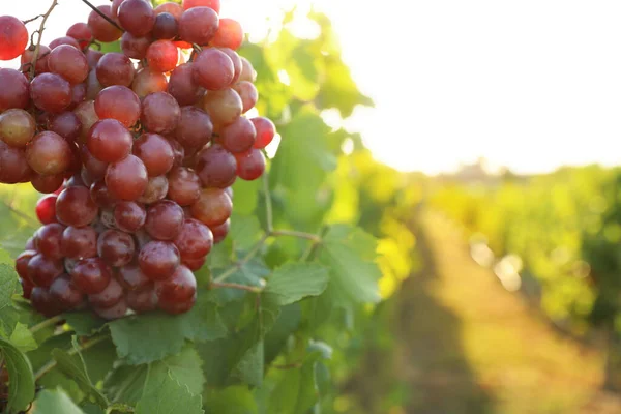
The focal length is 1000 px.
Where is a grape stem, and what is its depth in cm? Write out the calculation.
Location: (69, 353)
Edges: (34, 376), (107, 335)
Apparent size = √((107 - 34)² + (376 - 335)²) = 84 px
Physical size ≈ 3.8 cm
Distance from the camera = focal length × physical size / apparent size = 1000 × 3.8 / 84 = 45.2 cm
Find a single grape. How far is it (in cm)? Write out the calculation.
Location: (126, 178)
Edges: (116, 198), (138, 157)
Apparent size = √((138 - 116)² + (198 - 157)²) = 47 px
Physical size ≈ 2.0 cm
Distance from the camera = focal length × physical size / apparent size = 1000 × 2.0 / 47 = 42.6 cm
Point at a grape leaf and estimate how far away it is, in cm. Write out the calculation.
Location: (166, 332)
Edges: (115, 344), (219, 318)
Apparent size = √((219 - 115)² + (344 - 318)²) = 107 px
Physical size ≈ 5.1 cm
Distance from the camera = focal length × physical size / apparent size = 1000 × 5.1 / 107 = 47.7 cm
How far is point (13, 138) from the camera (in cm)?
42.1
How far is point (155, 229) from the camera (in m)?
0.451
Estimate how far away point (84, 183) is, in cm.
45.6
